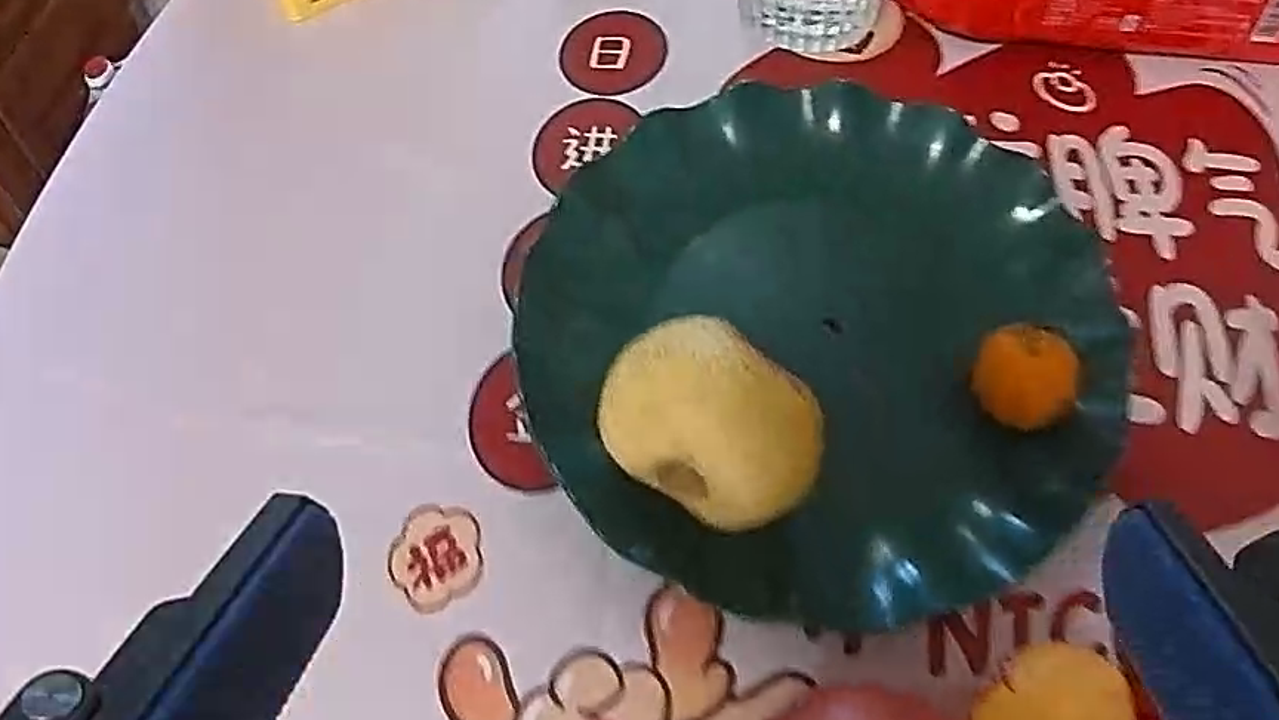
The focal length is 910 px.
1. So which one is bigger in real life, the green dish at (851, 228) or the pear?
the green dish
2. camera frame: the location of the green dish at (851, 228) relative to the pear at (703, 417), as left/right, up/down, forward/back distances?
6.2 centimeters to the right, 5.8 centimeters up, 11.6 centimeters forward
